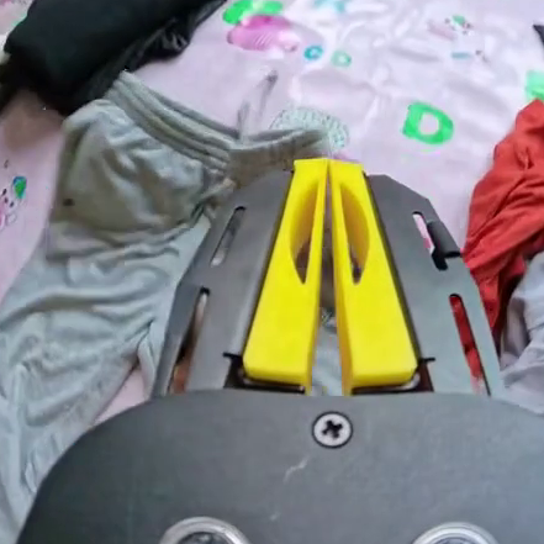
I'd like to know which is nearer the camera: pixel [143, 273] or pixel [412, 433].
Pixel [412, 433]
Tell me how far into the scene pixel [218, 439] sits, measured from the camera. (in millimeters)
54mm
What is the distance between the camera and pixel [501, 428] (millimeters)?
48mm
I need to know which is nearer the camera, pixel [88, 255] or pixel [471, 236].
Pixel [471, 236]
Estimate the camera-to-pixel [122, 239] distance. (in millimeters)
463mm
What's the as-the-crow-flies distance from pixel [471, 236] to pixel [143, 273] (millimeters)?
430mm
